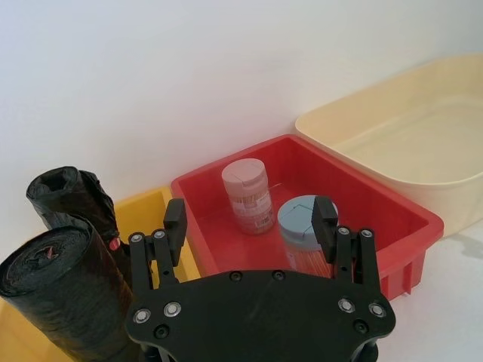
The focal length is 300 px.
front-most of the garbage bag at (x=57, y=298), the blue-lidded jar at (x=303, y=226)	The garbage bag.
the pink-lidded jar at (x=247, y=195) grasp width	0.048 m.
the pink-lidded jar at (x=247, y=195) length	0.092 m.
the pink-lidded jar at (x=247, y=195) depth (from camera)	0.335 m.
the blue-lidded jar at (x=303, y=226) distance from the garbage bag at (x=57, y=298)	0.172 m.
